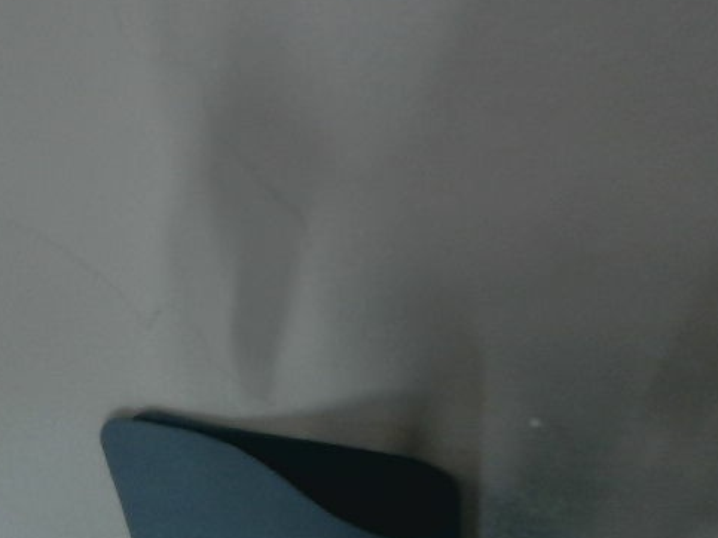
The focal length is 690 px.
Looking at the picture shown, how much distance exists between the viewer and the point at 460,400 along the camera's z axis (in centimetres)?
15.3

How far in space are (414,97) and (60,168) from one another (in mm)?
87

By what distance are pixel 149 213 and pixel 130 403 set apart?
0.060 m

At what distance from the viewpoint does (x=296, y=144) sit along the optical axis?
0.137 metres

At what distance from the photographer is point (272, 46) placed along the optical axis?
0.129 m

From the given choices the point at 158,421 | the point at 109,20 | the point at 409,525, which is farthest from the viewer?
the point at 158,421

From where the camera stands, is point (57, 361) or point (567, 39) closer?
point (567, 39)

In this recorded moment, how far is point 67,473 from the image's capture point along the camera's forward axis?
207mm

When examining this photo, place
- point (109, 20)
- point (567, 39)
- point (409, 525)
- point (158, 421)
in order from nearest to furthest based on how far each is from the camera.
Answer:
point (567, 39) < point (109, 20) < point (409, 525) < point (158, 421)

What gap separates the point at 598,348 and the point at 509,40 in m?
0.062

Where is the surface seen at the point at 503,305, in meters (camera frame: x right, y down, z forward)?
(0.029, 0.007, 0.140)

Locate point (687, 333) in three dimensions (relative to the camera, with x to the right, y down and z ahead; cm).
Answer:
(6.1, 1.2, 13.2)

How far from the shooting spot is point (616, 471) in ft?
0.491

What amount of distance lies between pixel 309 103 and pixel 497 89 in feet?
0.115

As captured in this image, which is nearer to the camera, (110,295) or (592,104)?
(592,104)

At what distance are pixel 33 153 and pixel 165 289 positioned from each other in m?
0.045

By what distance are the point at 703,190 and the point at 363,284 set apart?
0.066 metres

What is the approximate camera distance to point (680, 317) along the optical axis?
0.131 m

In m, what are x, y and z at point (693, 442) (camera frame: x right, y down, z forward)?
(0.067, 0.035, 0.141)

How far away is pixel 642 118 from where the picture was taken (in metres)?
0.117

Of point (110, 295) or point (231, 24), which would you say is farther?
point (110, 295)

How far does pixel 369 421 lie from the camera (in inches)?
6.44

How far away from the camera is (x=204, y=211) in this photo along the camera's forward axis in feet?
0.494
